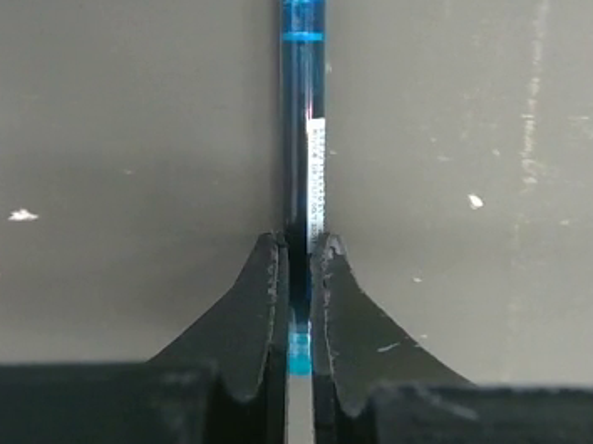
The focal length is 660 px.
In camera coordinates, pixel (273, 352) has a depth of 0.086 meters.
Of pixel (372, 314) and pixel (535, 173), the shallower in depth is pixel (372, 314).
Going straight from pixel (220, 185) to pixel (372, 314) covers 0.063 meters.
